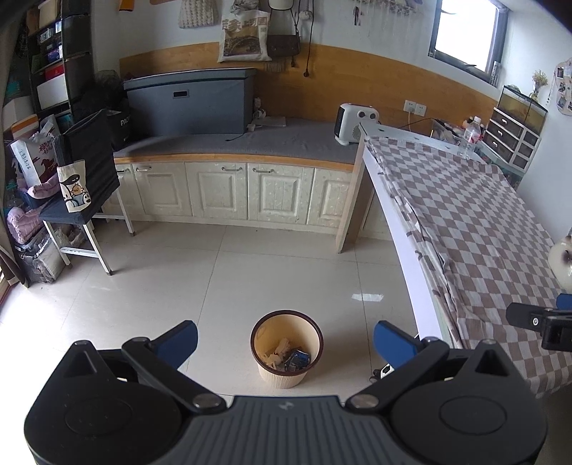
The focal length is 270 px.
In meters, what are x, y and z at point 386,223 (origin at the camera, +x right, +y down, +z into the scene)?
(0.590, -0.221, 1.480)

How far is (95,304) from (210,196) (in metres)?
0.87

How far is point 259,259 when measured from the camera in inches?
55.51

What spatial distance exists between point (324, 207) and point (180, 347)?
138.8 centimetres

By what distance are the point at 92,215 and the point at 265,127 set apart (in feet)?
3.43

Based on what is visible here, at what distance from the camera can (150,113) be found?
120.0 cm

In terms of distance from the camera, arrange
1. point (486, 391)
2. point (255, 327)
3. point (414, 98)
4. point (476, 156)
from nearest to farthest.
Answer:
1. point (486, 391)
2. point (255, 327)
3. point (476, 156)
4. point (414, 98)

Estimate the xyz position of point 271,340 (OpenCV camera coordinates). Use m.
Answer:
(-0.056, 0.312, 1.015)

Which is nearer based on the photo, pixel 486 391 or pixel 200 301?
pixel 486 391

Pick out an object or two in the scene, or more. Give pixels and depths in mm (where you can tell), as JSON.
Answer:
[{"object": "blue wrapper", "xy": [299, 360], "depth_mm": 932}, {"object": "clear plastic bottle", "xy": [469, 138]}, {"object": "low cabinet", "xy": [229, 190], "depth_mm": 1382}]

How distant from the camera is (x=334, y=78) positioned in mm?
1351

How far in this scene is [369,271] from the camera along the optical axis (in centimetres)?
140.0

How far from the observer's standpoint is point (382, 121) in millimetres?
1532

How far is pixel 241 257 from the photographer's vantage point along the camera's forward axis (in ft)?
4.63

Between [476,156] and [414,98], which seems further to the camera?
[414,98]

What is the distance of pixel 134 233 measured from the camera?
4.869 feet

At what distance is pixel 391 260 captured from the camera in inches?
57.79

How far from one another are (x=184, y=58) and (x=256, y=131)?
2.489 feet
